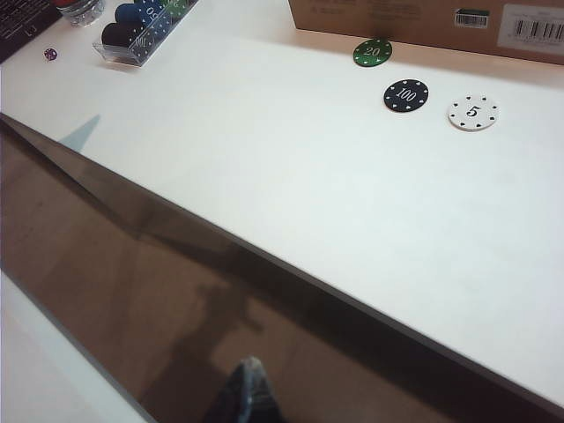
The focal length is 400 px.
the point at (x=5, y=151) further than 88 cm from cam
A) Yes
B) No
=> A)
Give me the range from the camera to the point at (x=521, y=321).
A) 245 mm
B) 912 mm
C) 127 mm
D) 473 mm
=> A)
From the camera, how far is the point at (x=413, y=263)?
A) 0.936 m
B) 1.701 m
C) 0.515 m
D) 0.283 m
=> D)
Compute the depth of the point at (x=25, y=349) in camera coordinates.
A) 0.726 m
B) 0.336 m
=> B)
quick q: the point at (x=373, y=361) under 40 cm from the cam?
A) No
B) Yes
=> A)
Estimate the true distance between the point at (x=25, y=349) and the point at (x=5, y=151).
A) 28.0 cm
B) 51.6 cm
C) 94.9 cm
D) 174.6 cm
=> D)
